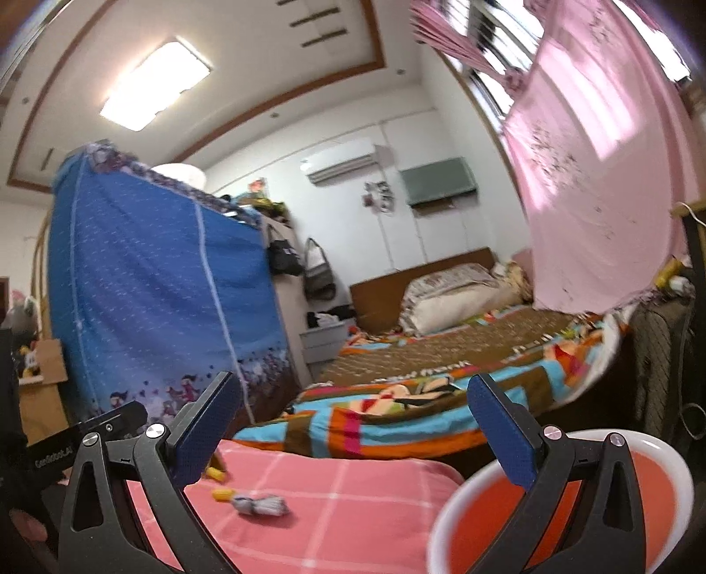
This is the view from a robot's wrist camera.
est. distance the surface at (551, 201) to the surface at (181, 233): 77.3 inches.
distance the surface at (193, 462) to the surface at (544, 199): 67.4 inches.
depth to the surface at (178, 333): 38.9 inches.
